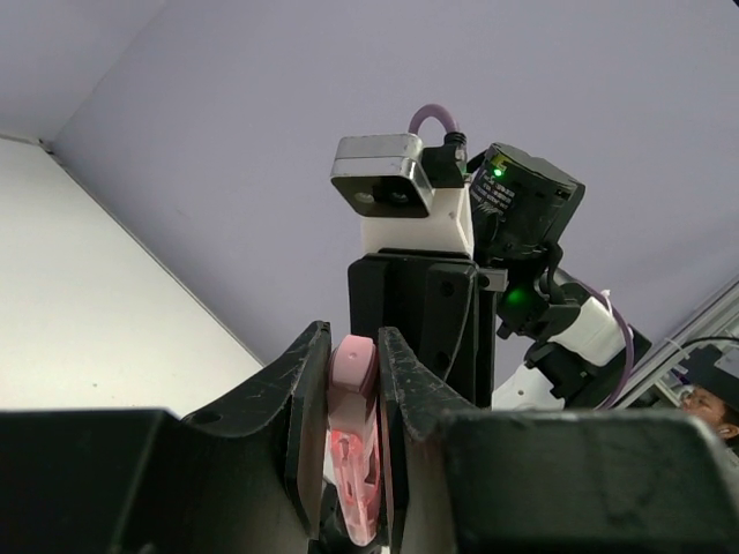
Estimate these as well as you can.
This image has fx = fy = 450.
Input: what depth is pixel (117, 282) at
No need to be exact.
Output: 63 centimetres
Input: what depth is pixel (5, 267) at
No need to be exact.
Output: 49 centimetres
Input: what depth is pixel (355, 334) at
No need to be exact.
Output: 23 centimetres
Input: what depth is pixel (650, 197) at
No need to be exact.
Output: 73 centimetres
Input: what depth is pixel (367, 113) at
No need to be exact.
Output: 76 centimetres
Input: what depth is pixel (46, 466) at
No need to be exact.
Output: 3 centimetres
